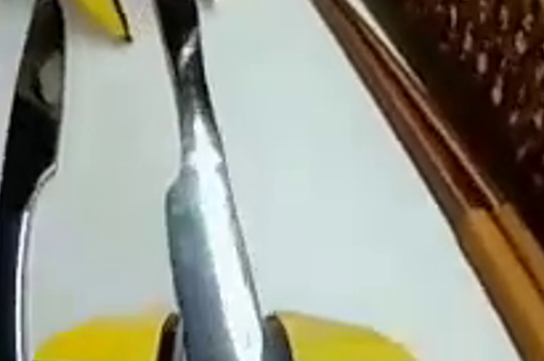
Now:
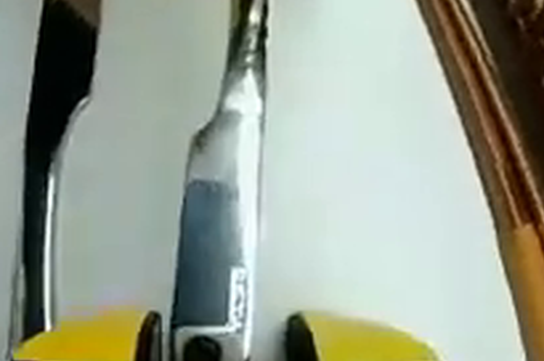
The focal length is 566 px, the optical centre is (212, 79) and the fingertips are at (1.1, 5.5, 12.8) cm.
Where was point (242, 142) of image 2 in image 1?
[198, 192]
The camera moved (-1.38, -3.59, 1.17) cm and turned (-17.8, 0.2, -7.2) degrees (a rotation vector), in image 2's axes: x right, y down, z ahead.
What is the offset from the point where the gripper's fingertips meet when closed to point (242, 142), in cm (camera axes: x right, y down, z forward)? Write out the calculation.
Match in image 1: (198, 192)
Lens distortion: small
With the camera's turn undone = (198, 192) rotated by (17.8, -0.2, 7.2) degrees = (193, 12)
Shift in y = 12 - 142 = -130 px
Pixels from centre = 12 - 79 = -67 px
Depth = (focal length * move down - pixels from centre * move ahead) / shift = (566 * (-3.59) - (-67) * 1.17) / (-130) = (-2031.94 - (-78.39)) / (-130) = -1953.55 / (-130) = 15.0 cm
Right of the camera = (x - centre x) * depth / focal length = (242 - 212) * 15.0 / 566 = 0.8 cm
Down from the camera = (y - centre y) * depth / focal length = (142 - 79) * 15.0 / 566 = 1.7 cm
Offset = (right, down, depth) - fingertips = (0.8, 1.7, 15.0) - (1.1, 5.5, 12.8) = (-0.3, -3.8, 2.2) cm
Between the fingers? no
